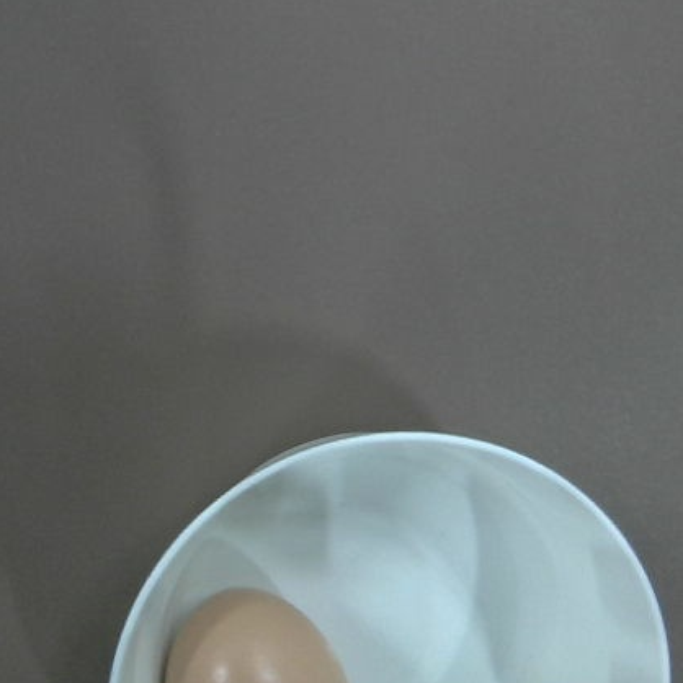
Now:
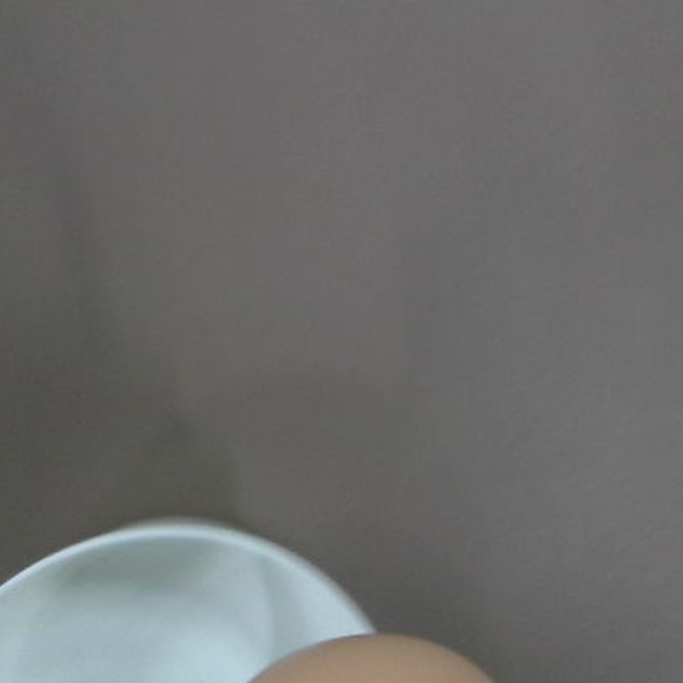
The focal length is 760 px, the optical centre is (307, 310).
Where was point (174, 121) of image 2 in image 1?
[342, 79]
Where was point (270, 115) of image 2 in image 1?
[446, 77]
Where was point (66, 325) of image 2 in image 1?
[214, 295]
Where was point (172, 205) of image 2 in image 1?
[334, 170]
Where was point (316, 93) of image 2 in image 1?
[497, 56]
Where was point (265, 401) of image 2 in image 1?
[418, 388]
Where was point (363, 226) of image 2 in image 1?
[536, 205]
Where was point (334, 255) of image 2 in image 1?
[503, 235]
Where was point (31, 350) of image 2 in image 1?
[176, 320]
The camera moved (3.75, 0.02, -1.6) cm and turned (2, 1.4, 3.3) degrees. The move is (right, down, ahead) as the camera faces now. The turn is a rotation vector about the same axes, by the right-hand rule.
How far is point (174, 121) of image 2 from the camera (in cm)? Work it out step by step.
In image 1: (342, 79)
Lens distortion: small
Corrected for the turn = (342, 79) rotated by (-2, -1.4, -3.3) degrees = (311, 107)
Shift in x = 311 − 174 = 137 px
Pixels from centre = 311 − 307 = 4 px
Depth = (focal length × move right − pixels from centre × move ahead) ÷ shift = (760 × 3.75 − 4 × (-1.6)) ÷ 137 = (2850 − (-6.4)) ÷ 137 = 2856.4 ÷ 137 = 20.8 cm
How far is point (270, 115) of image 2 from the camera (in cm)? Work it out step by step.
In image 1: (446, 77)
Lens distortion: small
Corrected for the turn = (446, 77) rotated by (-2, -1.4, -3.3) degrees = (413, 100)
Shift in x = 413 − 270 = 143 px
Pixels from centre = 413 − 307 = 106 px
Depth = (focal length × move right − pixels from centre × move ahead) ÷ shift = (760 × 3.75 − 106 × (-1.6)) ÷ 143 = (2850 − (-169.6)) ÷ 143 = 3019.6 ÷ 143 = 21.1 cm
